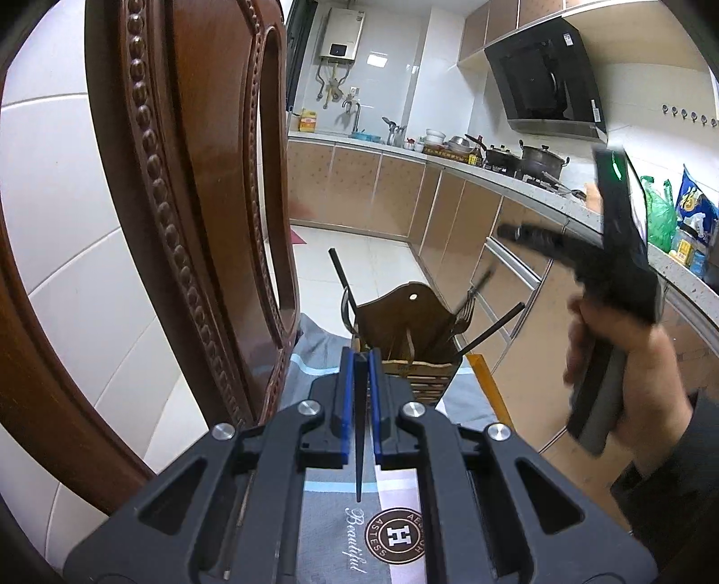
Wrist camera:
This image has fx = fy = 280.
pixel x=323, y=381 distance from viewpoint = 10 centimetres
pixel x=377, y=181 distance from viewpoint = 213 centimetres
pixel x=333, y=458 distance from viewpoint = 7 centimetres
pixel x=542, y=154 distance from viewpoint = 106 centimetres
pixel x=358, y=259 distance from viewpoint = 193 centimetres
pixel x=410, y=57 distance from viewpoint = 194 centimetres
